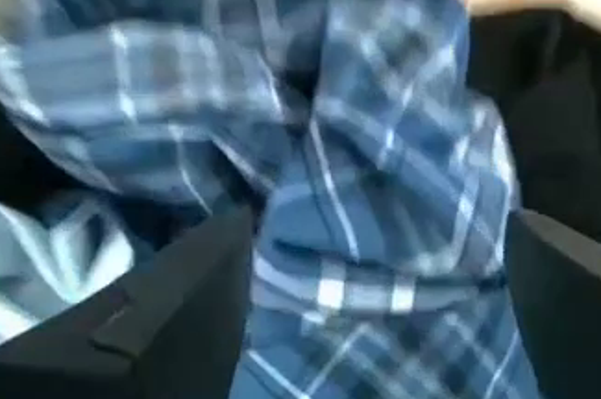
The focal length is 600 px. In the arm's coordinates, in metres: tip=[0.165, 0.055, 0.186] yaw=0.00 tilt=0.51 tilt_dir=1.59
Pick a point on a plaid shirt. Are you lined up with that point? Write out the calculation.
Plaid shirt: at (350, 133)
Where the gripper would land: (374, 233)
Offset right in the picture ~ -0.006 m
Offset up in the picture ~ 0.026 m
Picture right, in the arm's axes = (cos(yaw), sin(yaw)) = (cos(0.00), sin(0.00)) = (1.000, 0.000)
Picture up, in the arm's axes = (-sin(yaw), cos(yaw)) = (0.000, 1.000)
Move = offset right * picture right + offset up * picture up = -0.006 * (1.000, 0.000) + 0.026 * (0.000, 1.000) = (-0.006, 0.026) m
New position = tip + move = (0.165, 0.055) + (-0.006, 0.026) = (0.159, 0.081) m
Distance to move = sqrt((-0.006)**2 + 0.026**2) = 0.027 m
Lined up (within 0.02 m)? 0.027 >= 0.02, so no
